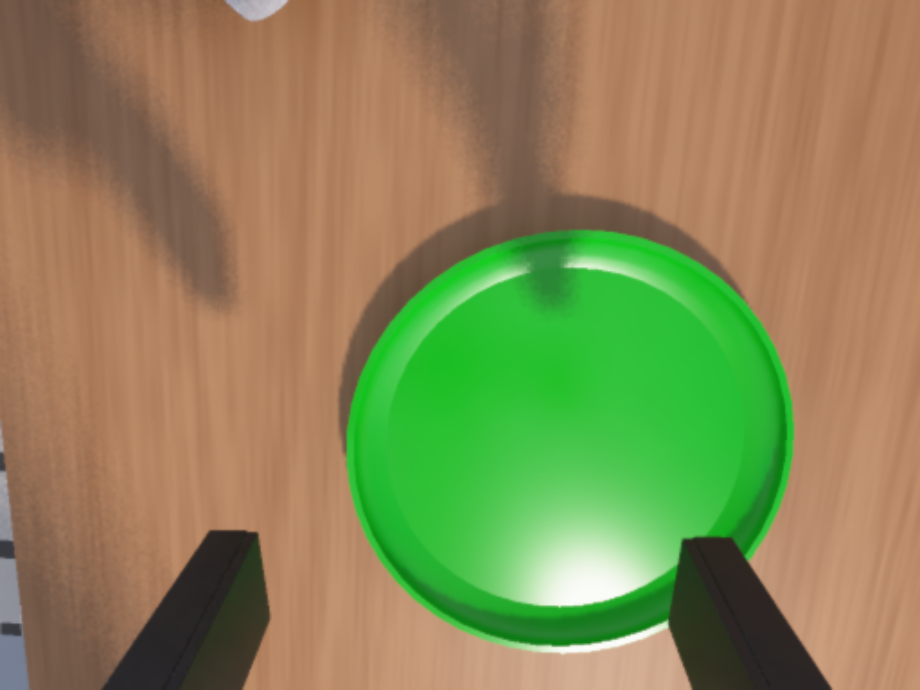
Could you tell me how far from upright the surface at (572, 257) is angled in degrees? 66°
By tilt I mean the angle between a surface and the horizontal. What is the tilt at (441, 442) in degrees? 0°
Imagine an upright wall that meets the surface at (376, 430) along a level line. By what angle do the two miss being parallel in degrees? 65°
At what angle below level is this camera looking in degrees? 78°
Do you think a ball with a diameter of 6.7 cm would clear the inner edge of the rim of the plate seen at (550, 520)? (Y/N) Y
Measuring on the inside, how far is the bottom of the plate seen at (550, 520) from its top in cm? 0.8 cm
